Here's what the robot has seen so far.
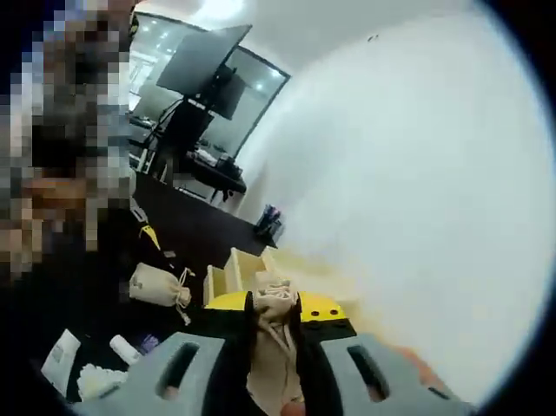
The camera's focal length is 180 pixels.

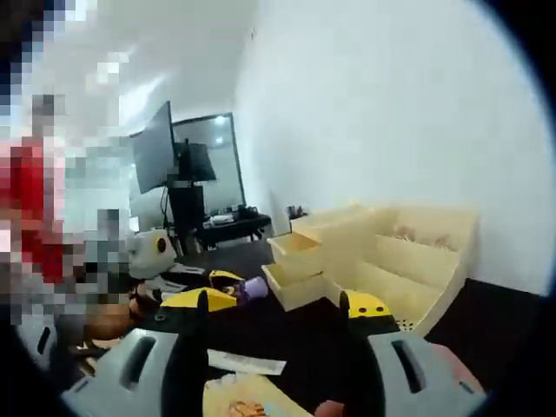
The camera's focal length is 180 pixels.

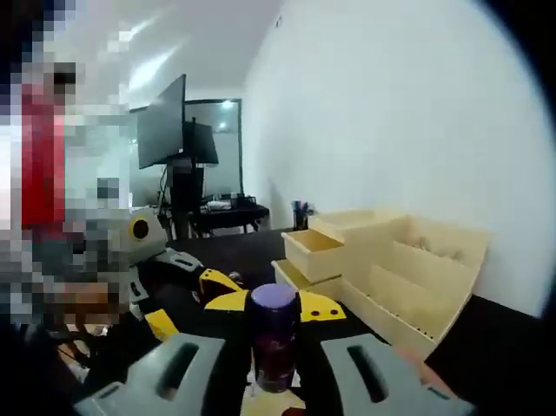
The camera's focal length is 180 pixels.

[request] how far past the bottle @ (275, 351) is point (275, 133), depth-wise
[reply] 119.2 cm.
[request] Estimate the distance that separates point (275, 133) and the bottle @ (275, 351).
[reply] 134.1 cm.
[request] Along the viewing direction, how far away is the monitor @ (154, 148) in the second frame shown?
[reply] 75.0 cm.
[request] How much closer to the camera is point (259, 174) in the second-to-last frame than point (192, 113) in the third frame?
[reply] 69.7 cm.
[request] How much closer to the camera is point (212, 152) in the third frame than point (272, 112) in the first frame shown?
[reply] 64.9 cm.
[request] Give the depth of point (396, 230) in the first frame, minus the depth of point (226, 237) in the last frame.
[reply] -39.1 cm.
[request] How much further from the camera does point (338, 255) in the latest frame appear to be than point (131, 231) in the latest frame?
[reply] 13.7 cm.
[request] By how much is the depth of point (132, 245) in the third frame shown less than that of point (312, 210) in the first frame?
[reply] 54.1 cm.
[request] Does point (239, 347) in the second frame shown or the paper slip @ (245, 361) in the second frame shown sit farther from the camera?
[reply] Point (239, 347) in the second frame shown.
